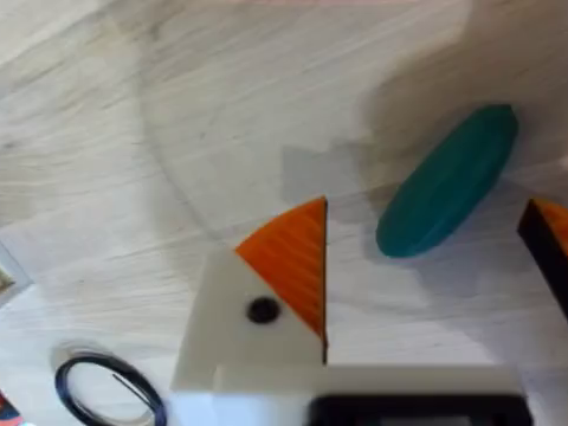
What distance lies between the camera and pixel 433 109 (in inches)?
8.03

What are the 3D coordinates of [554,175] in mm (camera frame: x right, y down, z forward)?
(128, -18, 195)

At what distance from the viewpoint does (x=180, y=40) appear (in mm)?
237

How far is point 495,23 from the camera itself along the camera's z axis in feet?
0.606

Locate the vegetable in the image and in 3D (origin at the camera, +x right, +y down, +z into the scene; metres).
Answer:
[449, 179], at (0.073, -0.015, 0.185)

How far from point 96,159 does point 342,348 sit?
0.638 ft

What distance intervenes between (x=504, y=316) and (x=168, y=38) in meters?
0.236

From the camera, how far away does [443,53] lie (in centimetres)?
19.5

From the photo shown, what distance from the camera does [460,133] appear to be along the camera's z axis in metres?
0.186

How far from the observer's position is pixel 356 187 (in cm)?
22.9

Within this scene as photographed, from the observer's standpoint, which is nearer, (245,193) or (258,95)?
(258,95)

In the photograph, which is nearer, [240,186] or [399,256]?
[399,256]

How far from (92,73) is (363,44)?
15.9cm

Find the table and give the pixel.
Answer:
(179, 118)

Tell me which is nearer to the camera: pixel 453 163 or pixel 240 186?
pixel 453 163

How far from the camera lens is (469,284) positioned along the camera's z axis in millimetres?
226

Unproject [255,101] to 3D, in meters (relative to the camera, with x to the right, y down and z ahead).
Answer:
(-0.015, -0.060, 0.233)

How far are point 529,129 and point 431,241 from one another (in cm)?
6.9

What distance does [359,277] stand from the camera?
0.808 ft
